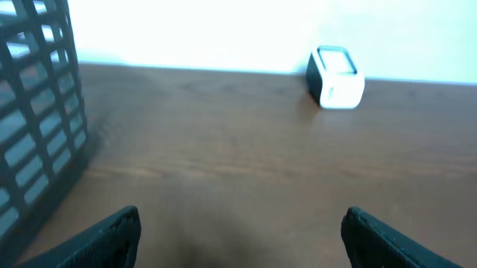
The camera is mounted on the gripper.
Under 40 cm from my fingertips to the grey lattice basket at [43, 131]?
Yep
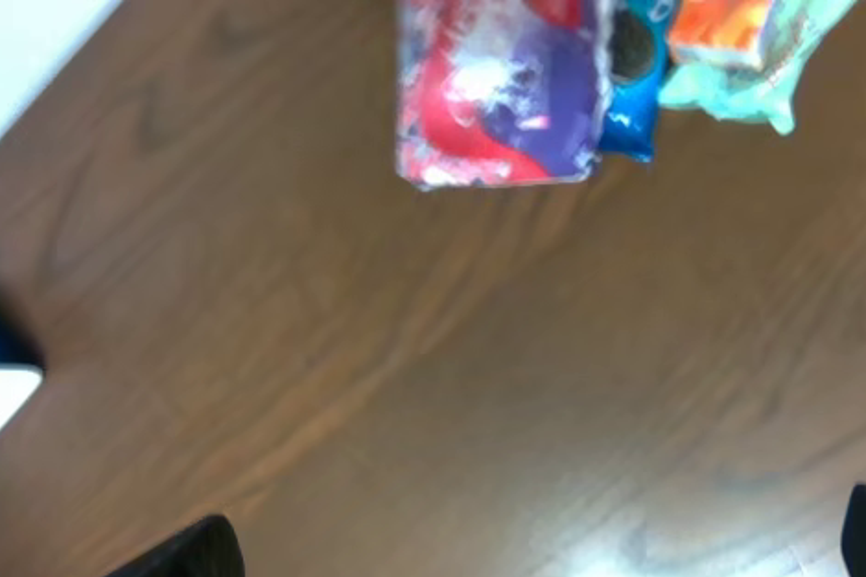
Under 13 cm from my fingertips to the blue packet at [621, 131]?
Nope
